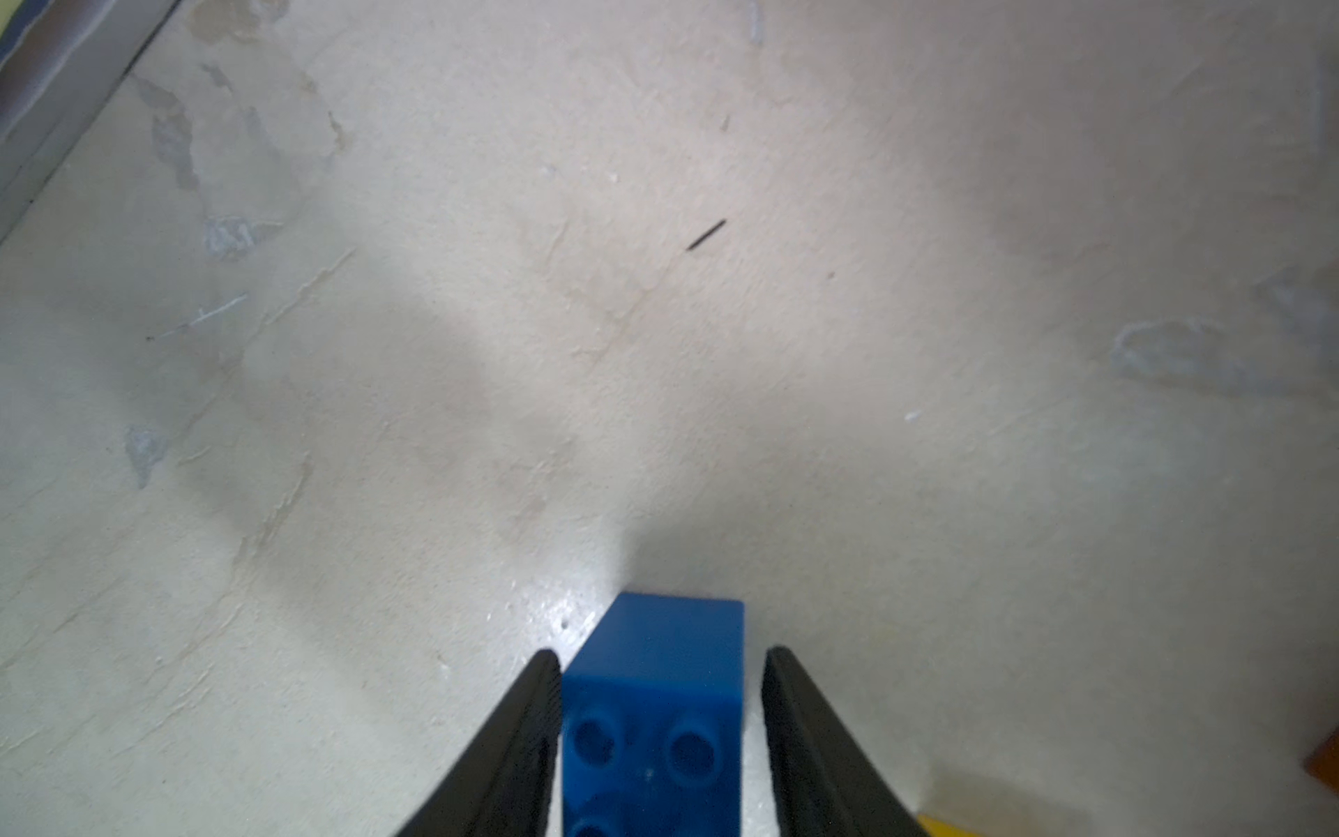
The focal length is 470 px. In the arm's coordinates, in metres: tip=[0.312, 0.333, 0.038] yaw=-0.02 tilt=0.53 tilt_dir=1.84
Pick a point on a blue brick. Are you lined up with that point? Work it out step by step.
Blue brick: pixel (653, 702)
Spot straight below the gripper: (664, 683)
Gap right in the image ≈ 0.001 m
Gap up in the image ≈ 0.005 m (measured in the arm's xy plane; from this camera angle, the point appears below the landing spot)
Image right, in the arm's axes = (cos(yaw), sin(yaw)) = (cos(-0.02), sin(-0.02)) = (1.000, -0.020)
Image up, in the arm's axes = (-sin(yaw), cos(yaw)) = (0.020, 1.000)
Move = gap right · image right + gap up · image up = 0.001 · (1.000, -0.020) + 0.005 · (0.020, 1.000) = (0.001, 0.005) m
Goal = tip + move = (0.312, 0.333) + (0.001, 0.005) = (0.313, 0.338) m
Length of the move = √(0.001² + 0.005²) = 0.005 m
Lined up (within 0.02 m)? 0.005 < 0.02, so yes
